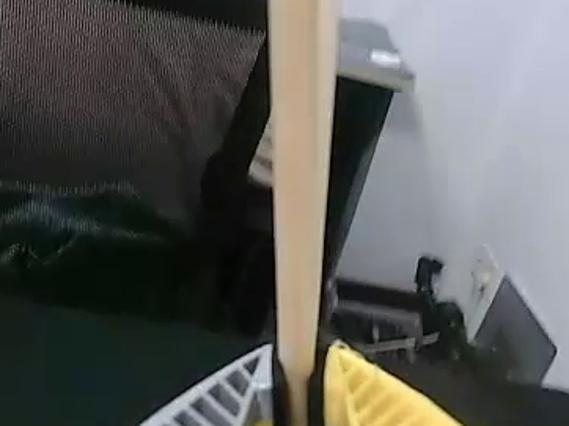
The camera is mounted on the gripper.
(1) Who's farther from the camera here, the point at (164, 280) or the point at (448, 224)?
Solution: the point at (448, 224)
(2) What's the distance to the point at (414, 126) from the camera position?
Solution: ~1.631 meters
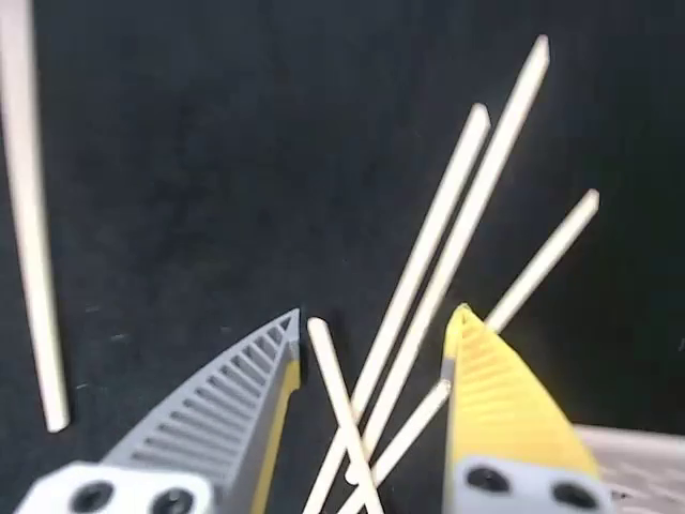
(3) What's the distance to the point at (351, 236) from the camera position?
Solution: ~0.190 meters
